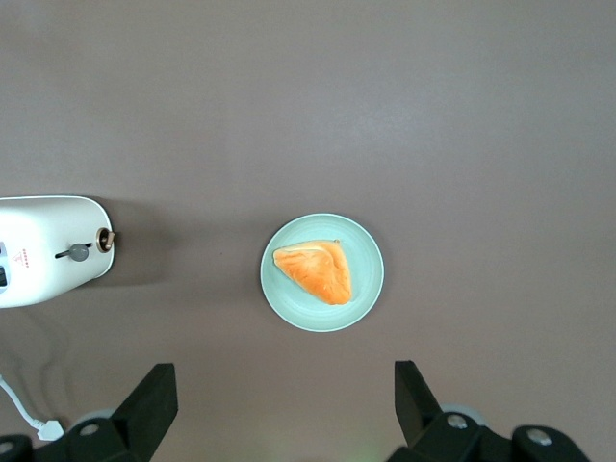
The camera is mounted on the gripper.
Input: From the camera's view, does the button sit to the right or to the left of the pastry?
Output: left
Input: Is the gripper's fingertip position short of the button after moving 820 millimeters forward? Yes or no?
Output: no
